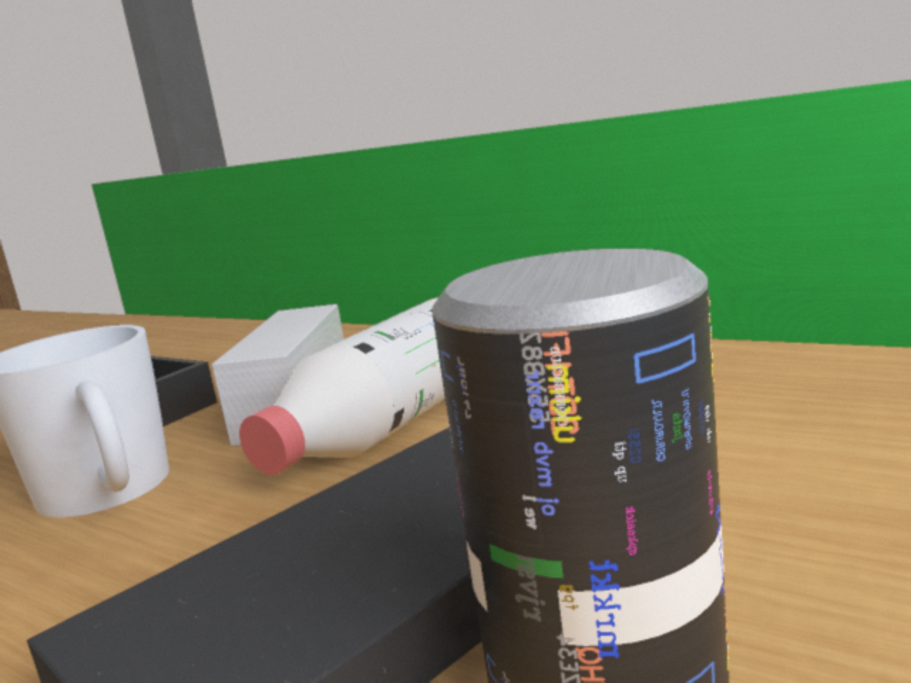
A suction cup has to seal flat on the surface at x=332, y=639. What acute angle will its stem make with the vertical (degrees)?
0
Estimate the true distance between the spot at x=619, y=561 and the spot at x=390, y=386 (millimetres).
239
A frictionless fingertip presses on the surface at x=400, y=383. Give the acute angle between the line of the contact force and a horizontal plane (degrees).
12
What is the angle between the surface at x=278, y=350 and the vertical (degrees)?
89
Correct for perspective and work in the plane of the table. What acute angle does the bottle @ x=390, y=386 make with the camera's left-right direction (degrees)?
57
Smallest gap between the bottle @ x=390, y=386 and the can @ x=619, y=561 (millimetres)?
153
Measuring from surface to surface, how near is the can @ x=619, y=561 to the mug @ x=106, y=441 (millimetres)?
199
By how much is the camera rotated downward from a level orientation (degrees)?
16
